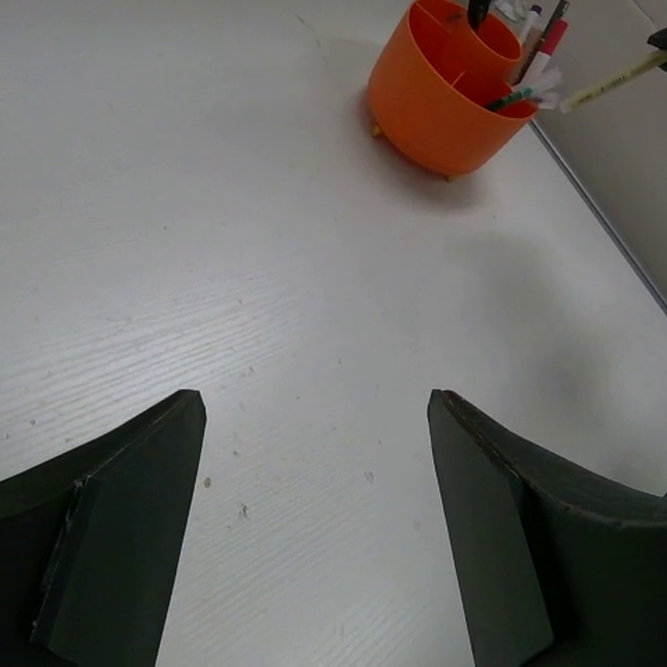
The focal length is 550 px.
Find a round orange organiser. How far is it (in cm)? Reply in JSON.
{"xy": [438, 70], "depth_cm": 49.2}
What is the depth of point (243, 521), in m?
0.313
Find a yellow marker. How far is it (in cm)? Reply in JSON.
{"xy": [657, 59], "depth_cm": 41.0}
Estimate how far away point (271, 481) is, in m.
0.331
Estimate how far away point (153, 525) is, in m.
0.109
